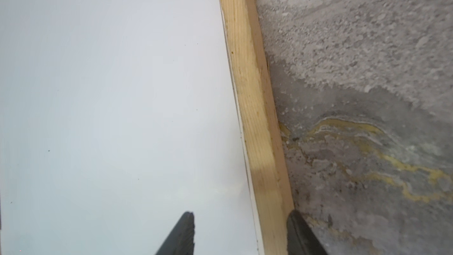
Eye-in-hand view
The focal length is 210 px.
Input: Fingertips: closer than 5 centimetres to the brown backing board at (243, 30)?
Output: no
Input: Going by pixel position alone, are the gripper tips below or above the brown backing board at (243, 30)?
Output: below
